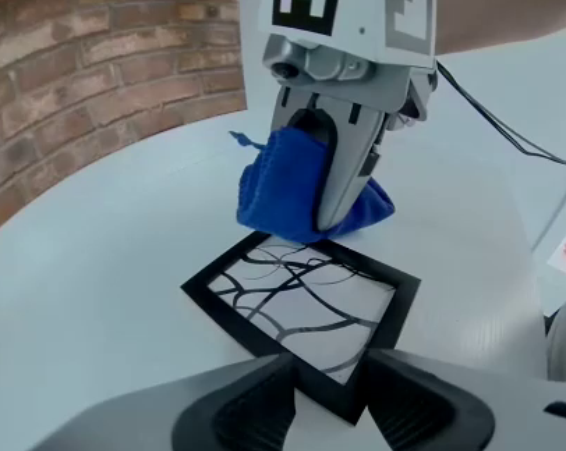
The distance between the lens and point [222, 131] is 0.464 m.
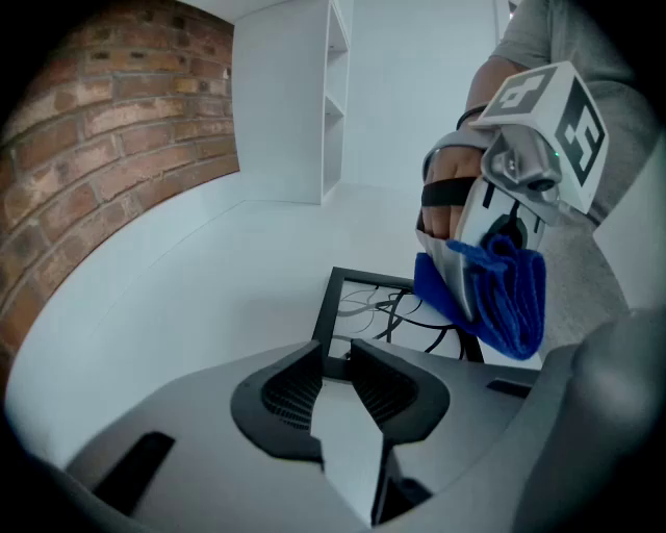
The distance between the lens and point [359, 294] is 0.157 m.
